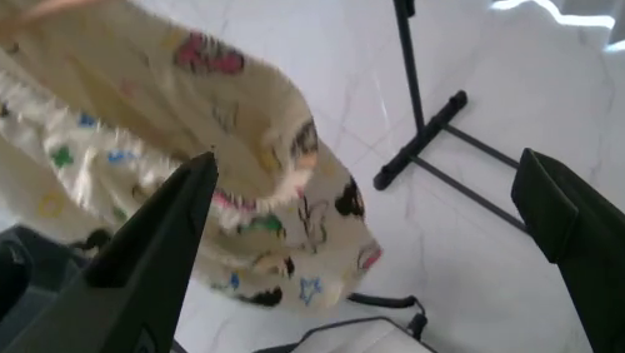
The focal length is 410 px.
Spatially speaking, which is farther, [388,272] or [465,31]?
[465,31]

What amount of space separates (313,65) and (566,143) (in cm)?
88.2

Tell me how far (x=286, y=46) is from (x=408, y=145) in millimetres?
715

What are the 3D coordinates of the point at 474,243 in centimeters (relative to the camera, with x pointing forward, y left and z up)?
(100.2, -41.1, -17.0)

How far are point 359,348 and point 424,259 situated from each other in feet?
1.219

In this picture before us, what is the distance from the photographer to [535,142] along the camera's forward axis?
3.553ft

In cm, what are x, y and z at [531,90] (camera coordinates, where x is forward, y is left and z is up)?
(115.9, -65.4, 25.5)

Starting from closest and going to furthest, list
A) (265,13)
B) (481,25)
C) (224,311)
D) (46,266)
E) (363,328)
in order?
(46,266) → (363,328) → (224,311) → (481,25) → (265,13)

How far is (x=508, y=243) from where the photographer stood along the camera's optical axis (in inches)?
38.42

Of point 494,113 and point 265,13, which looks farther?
point 265,13

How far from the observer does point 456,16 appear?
1.392 m

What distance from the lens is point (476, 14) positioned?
1.354m

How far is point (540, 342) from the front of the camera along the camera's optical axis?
85.2 cm

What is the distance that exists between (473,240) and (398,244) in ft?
0.626

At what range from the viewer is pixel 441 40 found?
1362mm

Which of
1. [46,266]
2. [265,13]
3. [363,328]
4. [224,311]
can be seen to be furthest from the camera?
[265,13]

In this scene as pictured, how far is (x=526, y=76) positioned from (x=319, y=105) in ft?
2.179

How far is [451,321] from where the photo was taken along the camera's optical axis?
0.930 metres

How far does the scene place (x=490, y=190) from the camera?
1.057 m

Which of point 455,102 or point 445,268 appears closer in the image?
point 445,268

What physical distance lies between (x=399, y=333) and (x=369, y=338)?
0.180 ft

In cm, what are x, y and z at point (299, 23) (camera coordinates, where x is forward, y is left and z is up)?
(164.3, 5.1, 62.3)

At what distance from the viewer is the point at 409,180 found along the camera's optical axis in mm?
1146
